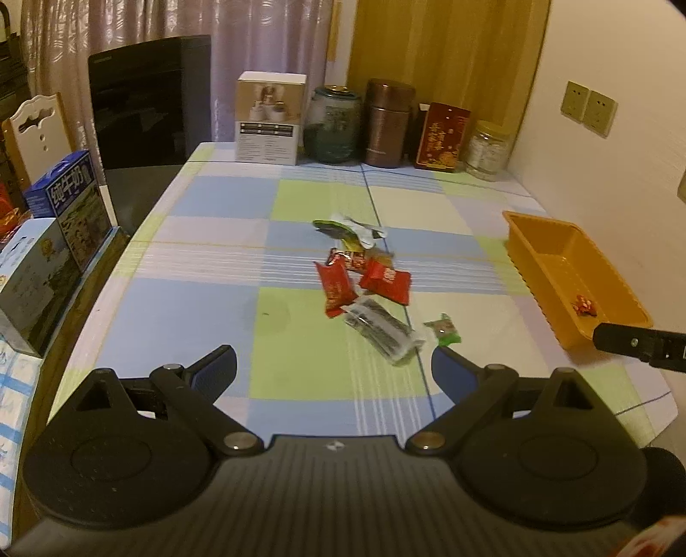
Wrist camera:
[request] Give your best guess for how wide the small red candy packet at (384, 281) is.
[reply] 1.4 inches
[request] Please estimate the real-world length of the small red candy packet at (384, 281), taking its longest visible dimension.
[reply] 2.4 inches
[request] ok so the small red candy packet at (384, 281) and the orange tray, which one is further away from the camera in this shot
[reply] the orange tray
